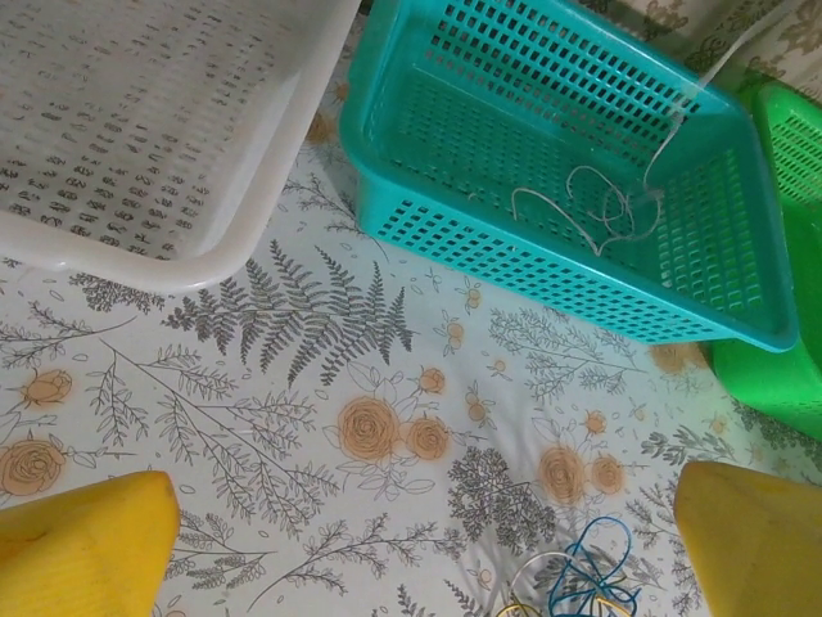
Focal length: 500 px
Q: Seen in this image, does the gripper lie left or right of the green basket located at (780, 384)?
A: left
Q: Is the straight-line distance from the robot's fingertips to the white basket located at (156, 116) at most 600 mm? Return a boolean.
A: True
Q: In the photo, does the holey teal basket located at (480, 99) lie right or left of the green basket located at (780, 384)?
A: left
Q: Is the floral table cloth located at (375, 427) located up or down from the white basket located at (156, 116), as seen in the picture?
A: down
